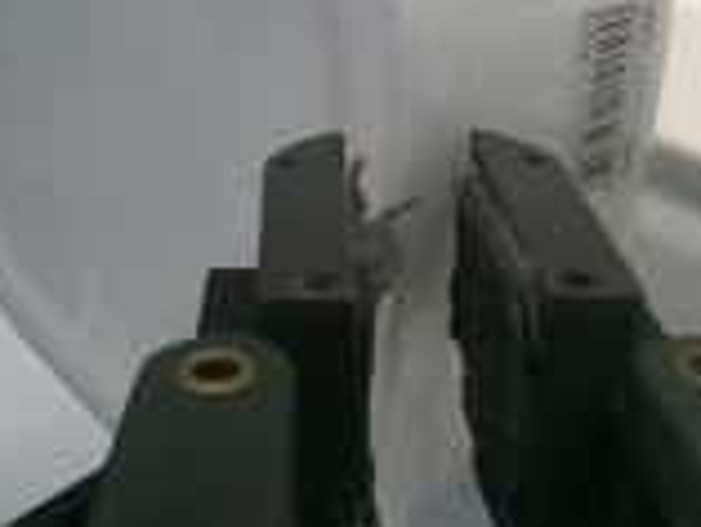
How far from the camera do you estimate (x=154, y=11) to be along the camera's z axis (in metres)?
0.149

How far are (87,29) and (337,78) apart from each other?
0.237 feet

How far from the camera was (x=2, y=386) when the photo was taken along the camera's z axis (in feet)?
1.544

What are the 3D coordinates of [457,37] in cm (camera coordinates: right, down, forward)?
(1.1, -2.4, 10.3)

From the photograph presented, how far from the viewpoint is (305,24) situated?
0.114 metres

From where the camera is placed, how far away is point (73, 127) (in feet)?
0.578

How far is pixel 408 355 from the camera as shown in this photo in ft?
0.373

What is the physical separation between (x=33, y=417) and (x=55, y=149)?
298 mm

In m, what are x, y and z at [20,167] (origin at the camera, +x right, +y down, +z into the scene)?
(-0.066, -0.019, 0.192)

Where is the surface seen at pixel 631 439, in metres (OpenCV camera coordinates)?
(0.019, 0.012, 0.068)

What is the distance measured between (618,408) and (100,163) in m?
0.122

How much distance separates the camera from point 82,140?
0.175m

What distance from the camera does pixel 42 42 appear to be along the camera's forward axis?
17.5 cm

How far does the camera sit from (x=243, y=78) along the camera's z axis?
0.438 feet

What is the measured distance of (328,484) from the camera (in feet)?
0.246

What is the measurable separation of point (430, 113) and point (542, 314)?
0.037 meters
